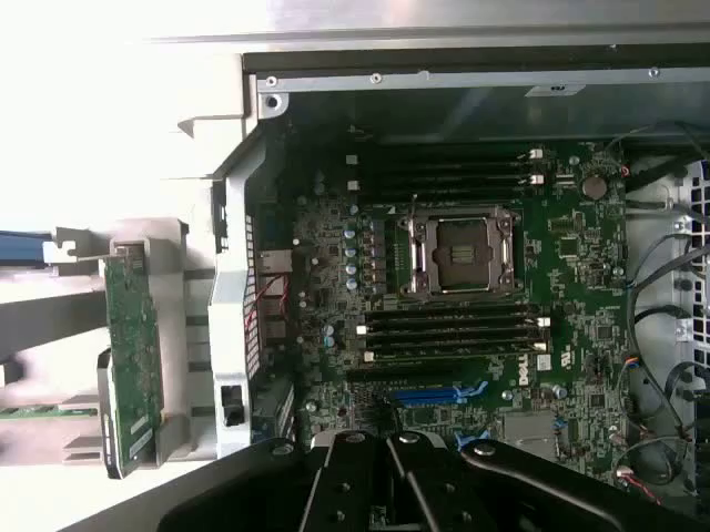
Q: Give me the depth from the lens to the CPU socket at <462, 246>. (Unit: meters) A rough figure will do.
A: Around 0.36 meters.
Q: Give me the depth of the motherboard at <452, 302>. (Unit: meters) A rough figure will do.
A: Around 0.36 meters.
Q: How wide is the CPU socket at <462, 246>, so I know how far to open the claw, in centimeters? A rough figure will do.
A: I'd put it at 8 centimeters.
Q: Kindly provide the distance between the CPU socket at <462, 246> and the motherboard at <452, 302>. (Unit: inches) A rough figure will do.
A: I'd say 2 inches.
